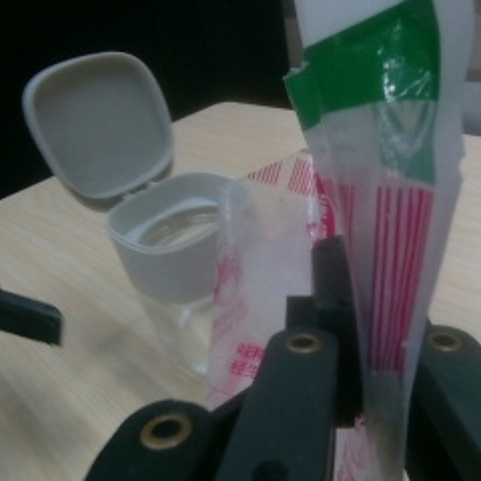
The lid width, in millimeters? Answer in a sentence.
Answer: I'd put it at 77 mm.
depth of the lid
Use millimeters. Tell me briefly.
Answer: Around 237 mm.
